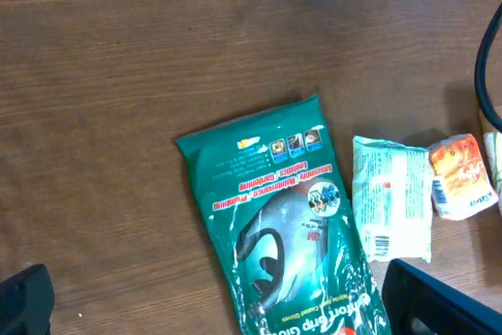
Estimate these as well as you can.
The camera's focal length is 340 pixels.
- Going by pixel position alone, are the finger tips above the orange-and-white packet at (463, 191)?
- No.
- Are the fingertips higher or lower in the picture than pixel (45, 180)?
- The fingertips are lower in the picture.
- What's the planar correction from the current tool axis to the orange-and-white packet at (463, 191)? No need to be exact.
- It's 9 inches to the right and 4 inches down.
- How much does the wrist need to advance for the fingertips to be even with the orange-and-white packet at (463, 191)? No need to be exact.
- Still 8 inches.
